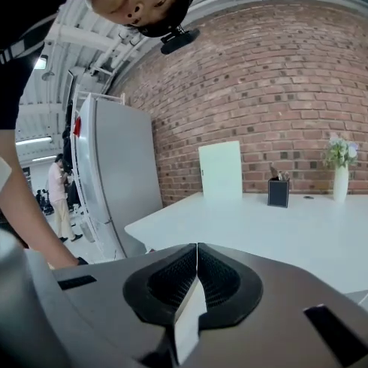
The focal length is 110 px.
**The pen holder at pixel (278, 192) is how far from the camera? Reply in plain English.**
The camera is separated from the pen holder at pixel (278, 192) by 0.379 metres.

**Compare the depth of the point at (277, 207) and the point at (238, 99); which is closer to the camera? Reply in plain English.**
Of the point at (277, 207) and the point at (238, 99), the camera is closer to the point at (277, 207).

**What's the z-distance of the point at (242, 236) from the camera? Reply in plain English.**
The depth of the point at (242, 236) is 0.290 metres.

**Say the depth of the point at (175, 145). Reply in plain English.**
The camera is separated from the point at (175, 145) by 0.942 metres.

